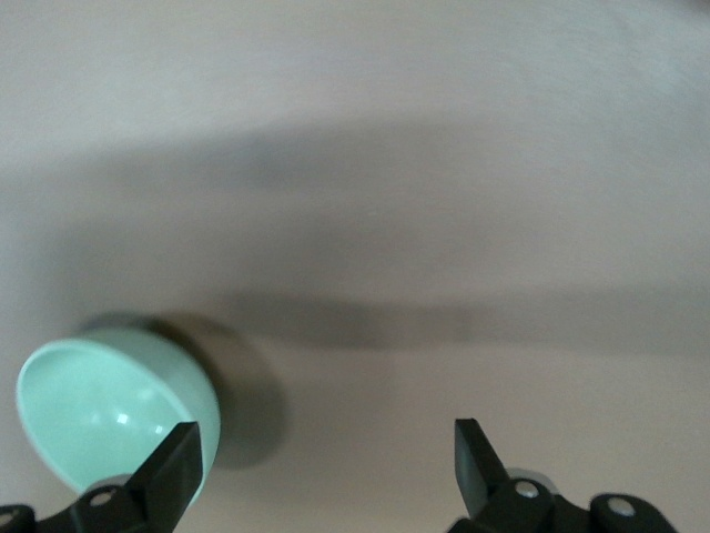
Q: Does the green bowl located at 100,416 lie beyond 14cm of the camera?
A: Yes
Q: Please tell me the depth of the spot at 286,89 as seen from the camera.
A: Maybe 21.7cm.
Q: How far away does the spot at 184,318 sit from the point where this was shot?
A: 28.1cm from the camera.
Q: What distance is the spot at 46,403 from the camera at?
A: Depth: 27.6cm.
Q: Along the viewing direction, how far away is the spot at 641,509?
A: About 9.3cm from the camera.
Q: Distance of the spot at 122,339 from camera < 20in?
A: Yes
